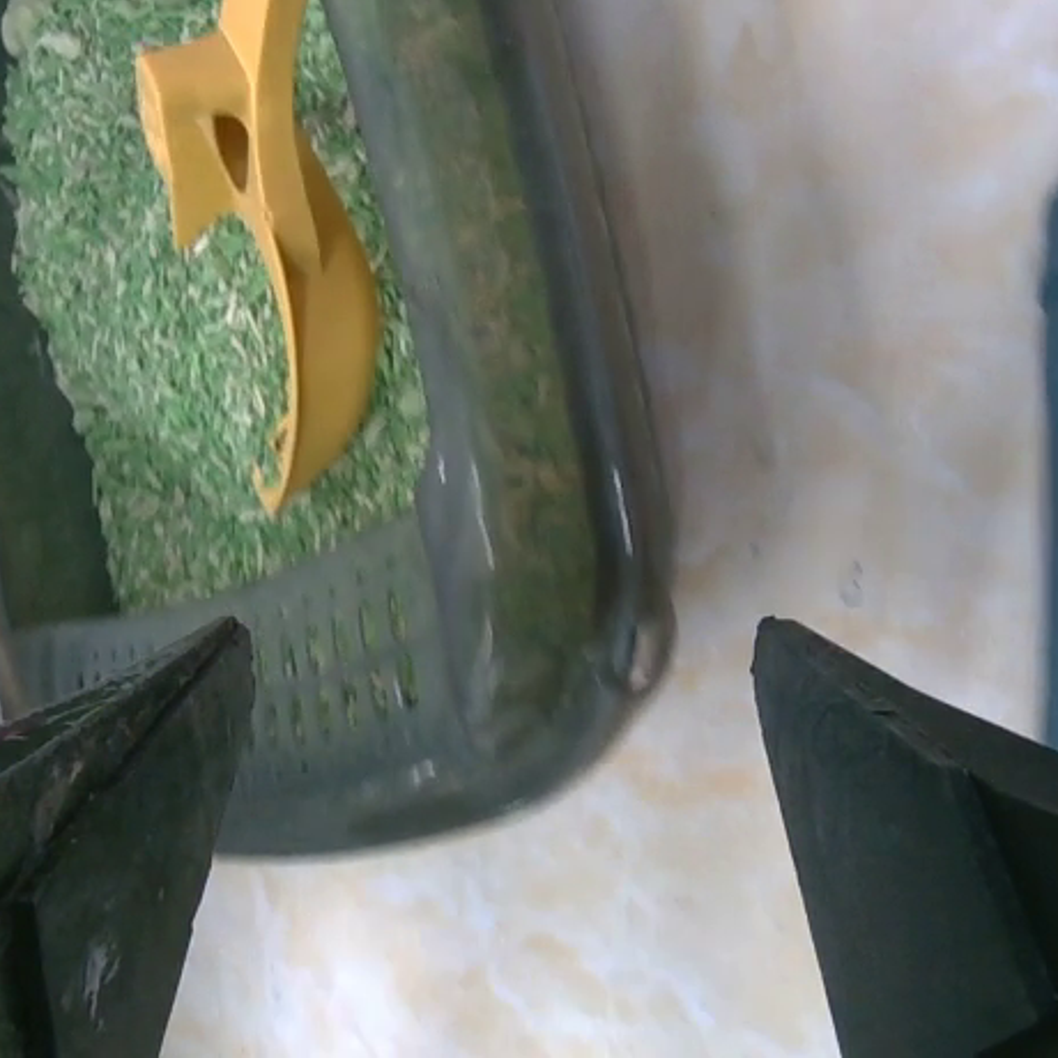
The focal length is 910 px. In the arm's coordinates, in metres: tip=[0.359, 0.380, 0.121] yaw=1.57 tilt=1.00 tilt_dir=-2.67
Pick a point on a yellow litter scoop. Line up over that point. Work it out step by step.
Yellow litter scoop: pixel (217, 93)
Where the gripper would land: (617, 611)
Offset right in the image ≈ -0.073 m
Offset up in the image ≈ 0.107 m
Image right, in the arm's axes = (cos(yaw), sin(yaw)) = (cos(1.57), sin(1.57)) = (0.001, 1.000)
Image up, in the arm's axes = (-sin(yaw), cos(yaw)) = (-1.000, 0.001)
Move = offset right × image right + offset up × image up = -0.073 × (0.001, 1.000) + 0.107 × (-1.000, 0.001) = (-0.107, -0.073) m
New position = tip + move = (0.359, 0.380) + (-0.107, -0.073) = (0.252, 0.307) m
Distance to move = √((-0.107)² + (-0.073)²) = 0.130 m
Lined up before moving (within 0.02 m)? 0.130 ≥ 0.02, so no
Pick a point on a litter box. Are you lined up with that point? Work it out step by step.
Litter box: pixel (463, 654)
Where the gripper would land: (617, 611)
Offset right in the image ≈ -0.025 m
Offset up in the image ≈ -0.009 m
Image right, in the arm's axes = (cos(yaw), sin(yaw)) = (cos(1.57), sin(1.57)) = (0.001, 1.000)
Image up, in the arm's axes = (-sin(yaw), cos(yaw)) = (-1.000, 0.001)
Move = offset right × image right + offset up × image up = -0.025 × (0.001, 1.000) + (-0.009) × (-1.000, 0.001) = (0.009, -0.025) m
New position = tip + move = (0.359, 0.380) + (0.009, -0.025) = (0.368, 0.355) m
Distance to move = √(0.009² + (-0.025)²) = 0.027 m
Lined up (within 0.02 m)? 0.027 ≥ 0.02, so no
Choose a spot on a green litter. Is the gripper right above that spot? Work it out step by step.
Green litter: pixel (159, 339)
Where the gripper would land: (617, 611)
Offset right in the image ≈ -0.185 m
Offset up in the image ≈ 0.074 m
Image right, in the arm's axes = (cos(yaw), sin(yaw)) = (cos(1.57), sin(1.57)) = (0.001, 1.000)
Image up, in the arm's axes = (-sin(yaw), cos(yaw)) = (-1.000, 0.001)
Move = offset right × image right + offset up × image up = -0.185 × (0.001, 1.000) + 0.074 × (-1.000, 0.001) = (-0.074, -0.185) m
New position = tip + move = (0.359, 0.380) + (-0.074, -0.185) = (0.285, 0.195) m
Distance to move = √((-0.074)² + (-0.185)²) = 0.199 m
Lined up (within 0.02 m)? 0.199 ≥ 0.02, so no
